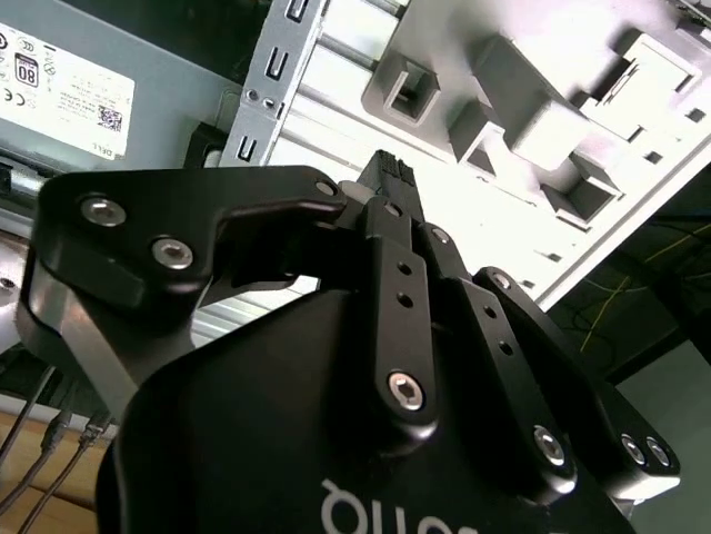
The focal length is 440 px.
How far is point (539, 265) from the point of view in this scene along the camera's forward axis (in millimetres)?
441

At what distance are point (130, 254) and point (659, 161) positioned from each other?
16.75 inches

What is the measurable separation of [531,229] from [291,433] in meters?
0.398

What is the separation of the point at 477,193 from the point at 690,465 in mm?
1707

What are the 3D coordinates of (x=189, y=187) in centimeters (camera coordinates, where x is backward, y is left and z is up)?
(-9.1, 3.4, 1.6)

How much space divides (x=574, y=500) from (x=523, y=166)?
33.0cm

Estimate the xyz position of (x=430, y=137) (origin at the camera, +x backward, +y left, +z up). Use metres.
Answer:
(-0.355, -0.062, 0.103)

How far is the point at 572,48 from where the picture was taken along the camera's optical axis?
30.7 centimetres

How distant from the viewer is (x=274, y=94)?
0.169 m

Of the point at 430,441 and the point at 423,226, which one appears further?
the point at 423,226

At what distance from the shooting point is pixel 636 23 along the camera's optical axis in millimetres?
296

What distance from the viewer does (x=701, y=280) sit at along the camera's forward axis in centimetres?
149.6

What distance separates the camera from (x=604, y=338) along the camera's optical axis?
169.6 cm

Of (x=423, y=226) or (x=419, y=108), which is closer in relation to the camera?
(x=423, y=226)

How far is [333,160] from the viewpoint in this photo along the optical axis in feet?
1.234

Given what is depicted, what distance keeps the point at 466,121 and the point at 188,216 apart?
29.4 centimetres

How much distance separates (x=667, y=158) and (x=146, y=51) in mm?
394

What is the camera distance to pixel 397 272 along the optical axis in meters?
0.098

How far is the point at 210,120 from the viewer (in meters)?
0.192

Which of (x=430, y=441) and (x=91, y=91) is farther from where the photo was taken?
(x=91, y=91)

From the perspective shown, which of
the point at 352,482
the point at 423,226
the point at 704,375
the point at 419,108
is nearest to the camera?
the point at 352,482

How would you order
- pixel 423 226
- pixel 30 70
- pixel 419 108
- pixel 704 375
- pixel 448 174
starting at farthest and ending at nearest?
pixel 704 375, pixel 448 174, pixel 419 108, pixel 30 70, pixel 423 226

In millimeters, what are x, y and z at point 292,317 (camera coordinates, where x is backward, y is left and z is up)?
(-82, 11, -10)
